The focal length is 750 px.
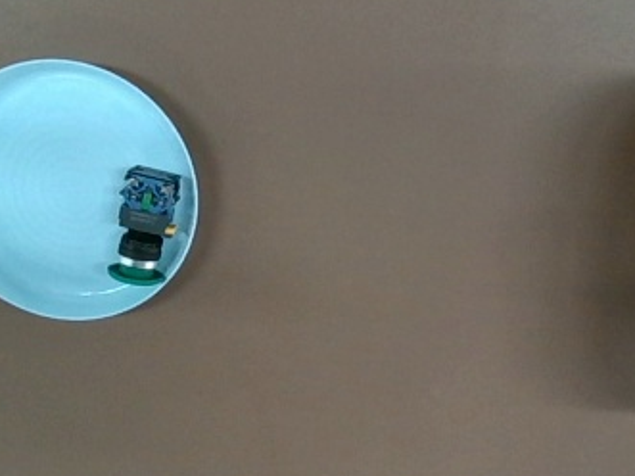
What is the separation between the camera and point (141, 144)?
1.723 feet

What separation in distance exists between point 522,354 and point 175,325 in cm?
26.3

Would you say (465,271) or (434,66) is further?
(465,271)

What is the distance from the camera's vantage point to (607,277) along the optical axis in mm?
539

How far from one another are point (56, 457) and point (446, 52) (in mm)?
432

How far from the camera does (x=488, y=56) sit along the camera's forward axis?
50.0cm

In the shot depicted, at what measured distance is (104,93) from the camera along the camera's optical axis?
20.31 inches

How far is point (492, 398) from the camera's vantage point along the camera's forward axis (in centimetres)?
56.9

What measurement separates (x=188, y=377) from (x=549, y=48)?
0.355m

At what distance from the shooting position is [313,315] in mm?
557

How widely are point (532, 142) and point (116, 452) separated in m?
0.397

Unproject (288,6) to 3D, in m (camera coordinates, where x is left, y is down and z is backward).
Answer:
(0.019, -0.155, -0.497)

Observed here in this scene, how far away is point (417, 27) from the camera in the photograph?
49.7 centimetres

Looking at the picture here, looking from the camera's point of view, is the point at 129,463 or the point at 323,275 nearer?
the point at 323,275

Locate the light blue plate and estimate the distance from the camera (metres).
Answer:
(12, 215), 0.544 metres

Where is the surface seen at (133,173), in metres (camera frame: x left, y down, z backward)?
(0.126, -0.044, -0.514)

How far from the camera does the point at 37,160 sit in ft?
1.746

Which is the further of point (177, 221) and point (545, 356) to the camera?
point (545, 356)
